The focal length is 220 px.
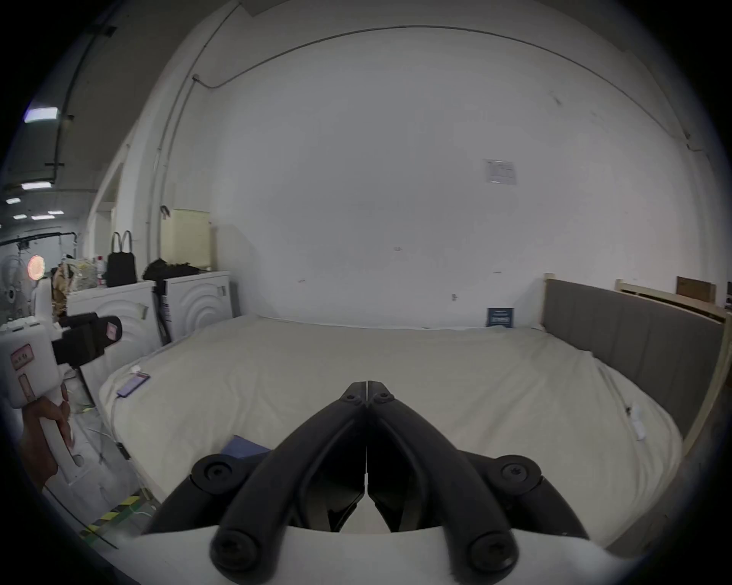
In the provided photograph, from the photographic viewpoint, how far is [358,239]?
4.317 feet

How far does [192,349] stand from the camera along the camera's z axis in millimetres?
794

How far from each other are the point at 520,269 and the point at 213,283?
2037 millimetres

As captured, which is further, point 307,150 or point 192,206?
point 192,206

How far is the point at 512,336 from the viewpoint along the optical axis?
0.976 m

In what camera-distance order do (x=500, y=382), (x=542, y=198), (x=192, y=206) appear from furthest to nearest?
(x=192, y=206)
(x=542, y=198)
(x=500, y=382)

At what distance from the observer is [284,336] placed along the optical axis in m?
1.075

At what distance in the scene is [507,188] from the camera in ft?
3.410

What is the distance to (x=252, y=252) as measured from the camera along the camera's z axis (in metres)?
1.522

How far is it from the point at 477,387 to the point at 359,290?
0.931m

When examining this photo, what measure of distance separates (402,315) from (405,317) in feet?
0.070

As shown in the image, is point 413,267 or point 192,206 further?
point 192,206

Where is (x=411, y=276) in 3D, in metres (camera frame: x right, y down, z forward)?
(0.271, -0.097, 1.275)

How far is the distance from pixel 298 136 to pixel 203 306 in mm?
1400

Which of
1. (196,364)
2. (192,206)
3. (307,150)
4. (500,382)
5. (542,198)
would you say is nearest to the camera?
(500,382)

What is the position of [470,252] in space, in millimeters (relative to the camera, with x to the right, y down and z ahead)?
(615, -240, 1168)

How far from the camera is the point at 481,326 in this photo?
3.992 ft

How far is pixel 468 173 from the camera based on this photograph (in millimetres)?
1087

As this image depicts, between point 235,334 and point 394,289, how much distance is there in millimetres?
964

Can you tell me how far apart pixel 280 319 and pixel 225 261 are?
32.11 inches

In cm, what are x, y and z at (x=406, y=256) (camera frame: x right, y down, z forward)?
(24.5, -21.5, 126.3)

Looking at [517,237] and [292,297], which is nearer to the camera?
[517,237]

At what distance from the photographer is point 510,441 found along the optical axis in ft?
1.123
